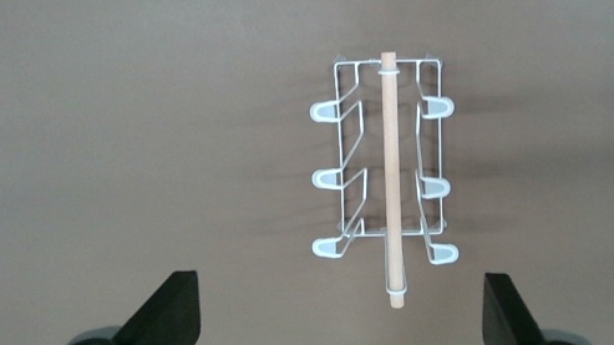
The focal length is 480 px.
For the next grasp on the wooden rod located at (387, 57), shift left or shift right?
right

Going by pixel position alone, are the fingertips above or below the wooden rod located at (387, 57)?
below

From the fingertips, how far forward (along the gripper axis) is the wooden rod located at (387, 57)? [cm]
28.2 centimeters

